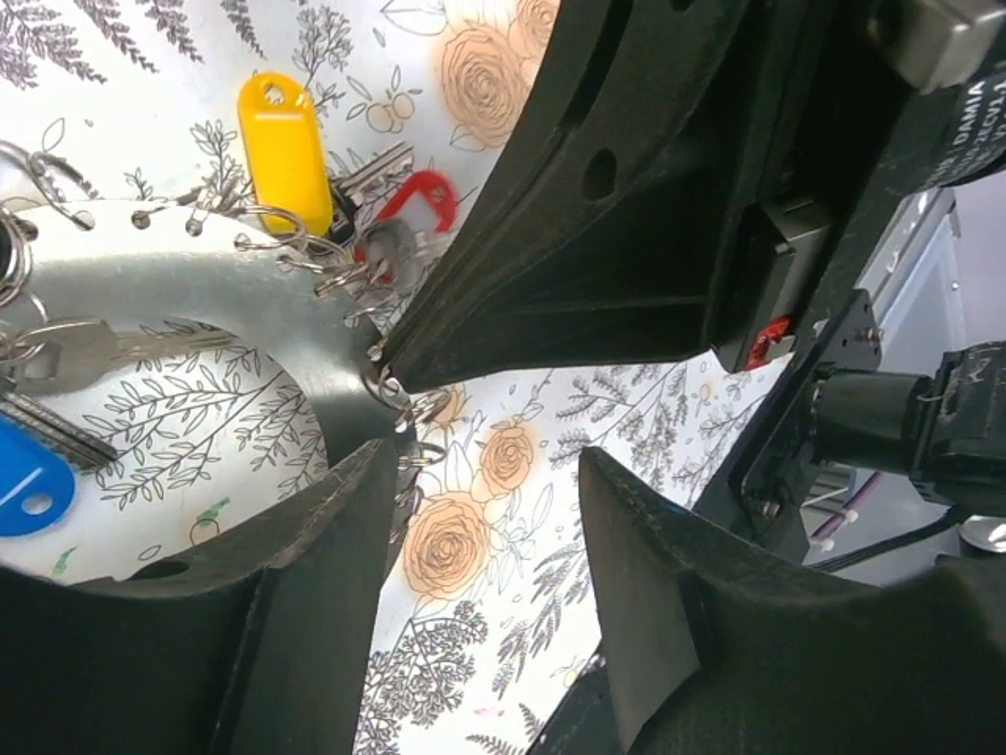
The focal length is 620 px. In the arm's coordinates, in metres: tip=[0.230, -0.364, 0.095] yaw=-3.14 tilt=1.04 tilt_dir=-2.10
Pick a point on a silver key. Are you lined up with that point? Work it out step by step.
Silver key: pixel (85, 349)
Spot straight below the gripper: (382, 437)
Gap right in the picture ≈ -0.074 m
Gap up in the picture ≈ 0.026 m
Picture right, in the arm's axes = (cos(yaw), sin(yaw)) = (cos(-3.14), sin(-3.14)) = (-1.000, -0.002)
Picture up, in the arm's axes = (-sin(yaw), cos(yaw)) = (0.002, -1.000)
Move = gap right × picture right + gap up × picture up = -0.074 × (-1.000, -0.002) + 0.026 × (0.002, -1.000) = (0.074, -0.026) m
Target = tip + move = (0.230, -0.364) + (0.074, -0.026) = (0.304, -0.390) m
Distance to move = √(0.074² + (-0.026)²) = 0.078 m
Lined up (within 0.02 m)? 0.078 ≥ 0.02, so no
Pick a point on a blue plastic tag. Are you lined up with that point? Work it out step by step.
Blue plastic tag: pixel (36, 478)
Spot straight below the gripper: (382, 437)
Gap right in the picture ≈ -0.084 m
Gap up in the picture ≈ -0.005 m
Picture right, in the arm's axes = (cos(yaw), sin(yaw)) = (cos(-3.14), sin(-3.14)) = (-1.000, -0.002)
Picture up, in the arm's axes = (-sin(yaw), cos(yaw)) = (0.002, -1.000)
Move = gap right × picture right + gap up × picture up = -0.084 × (-1.000, -0.002) + (-0.005) × (0.002, -1.000) = (0.084, 0.005) m
Target = tip + move = (0.230, -0.364) + (0.084, 0.005) = (0.314, -0.359) m
Distance to move = √(0.084² + 0.005²) = 0.084 m
Lined up (within 0.02 m)? 0.084 ≥ 0.02, so no
